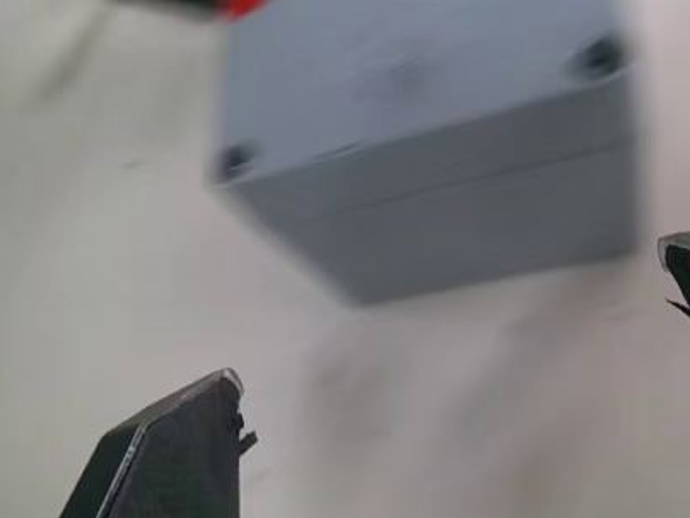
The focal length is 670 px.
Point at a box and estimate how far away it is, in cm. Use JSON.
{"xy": [417, 94], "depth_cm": 10.5}
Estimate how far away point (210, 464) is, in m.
0.09
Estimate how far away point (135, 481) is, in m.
0.07
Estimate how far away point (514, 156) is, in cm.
11.0
